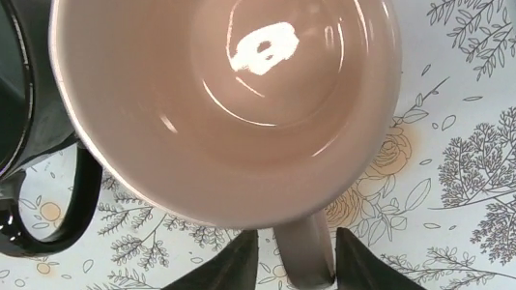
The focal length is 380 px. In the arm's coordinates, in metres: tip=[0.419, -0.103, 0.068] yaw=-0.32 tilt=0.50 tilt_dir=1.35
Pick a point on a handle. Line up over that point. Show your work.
Handle: pixel (304, 242)
Spot straight below the gripper: (296, 236)
Error right in the image ≈ 0.004 m
Error up in the image ≈ 0.012 m
Image right, in the arm's axes = (cos(yaw), sin(yaw)) = (cos(-0.32), sin(-0.32)) = (0.949, -0.315)
Image up, in the arm's axes = (-sin(yaw), cos(yaw)) = (0.315, 0.949)
Move = error right × image right + error up × image up = 0.004 × (0.949, -0.315) + 0.012 × (0.315, 0.949) = (0.008, 0.010) m
Target = tip + move = (0.419, -0.103) + (0.008, 0.010) = (0.427, -0.093) m
Distance to move = √(0.008² + 0.010²) = 0.013 m
Lined up already (within 0.02 m)? 0.013 < 0.02, so yes
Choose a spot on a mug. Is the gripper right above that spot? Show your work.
Mug: pixel (229, 79)
Spot straight below the gripper: (296, 236)
Error right in the image ≈ -0.023 m
Error up in the image ≈ 0.060 m
Image right, in the arm's axes = (cos(yaw), sin(yaw)) = (cos(-0.32), sin(-0.32)) = (0.949, -0.315)
Image up, in the arm's axes = (-sin(yaw), cos(yaw)) = (0.315, 0.949)
Move = error right × image right + error up × image up = -0.023 × (0.949, -0.315) + 0.060 × (0.315, 0.949) = (-0.003, 0.064) m
Target = tip + move = (0.419, -0.103) + (-0.003, 0.064) = (0.416, -0.039) m
Distance to move = √((-0.003)² + 0.064²) = 0.064 m
Lined up (within 0.02 m)? 0.064 ≥ 0.02, so no
